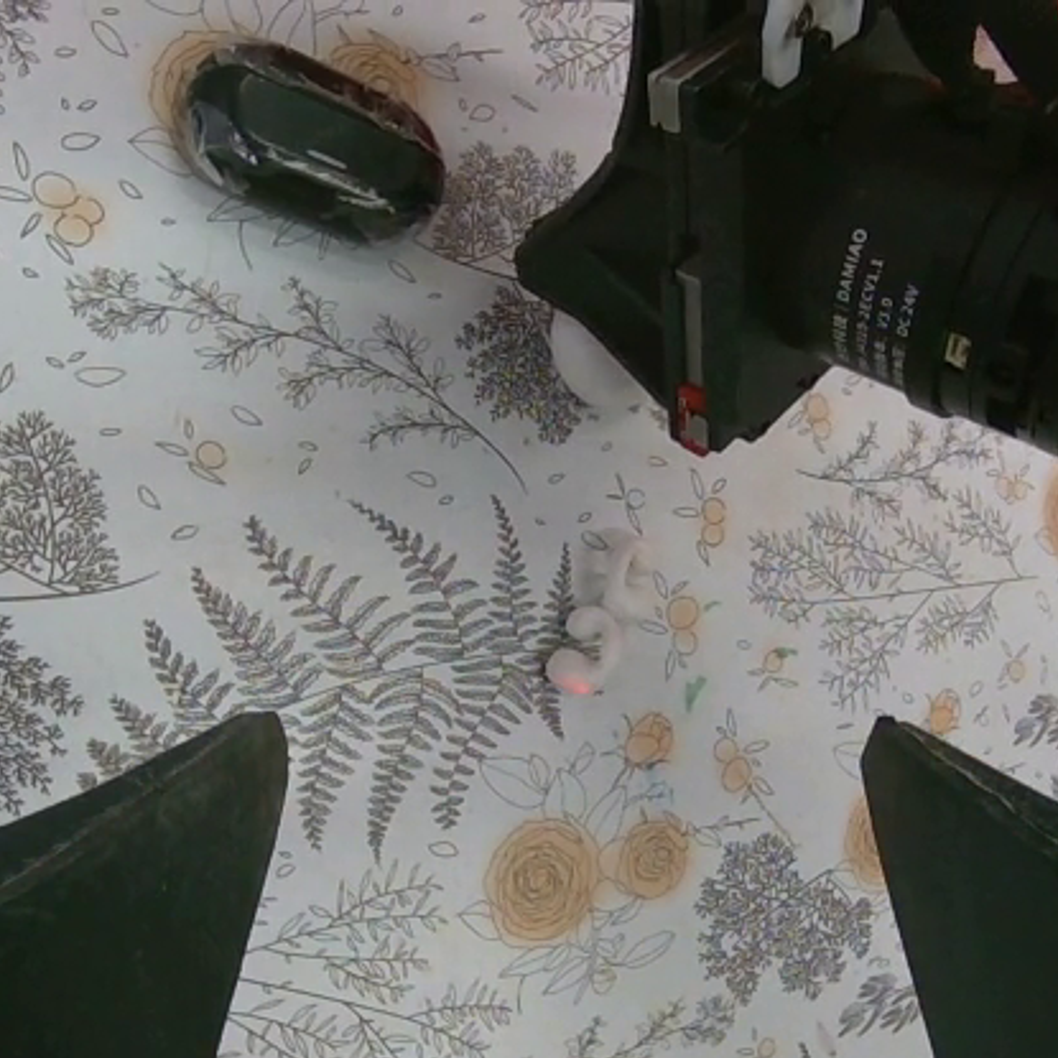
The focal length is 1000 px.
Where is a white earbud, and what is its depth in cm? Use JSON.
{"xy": [579, 674], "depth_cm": 30.2}
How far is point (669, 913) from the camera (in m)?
0.34
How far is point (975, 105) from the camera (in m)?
0.18
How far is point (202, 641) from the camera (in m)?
0.26
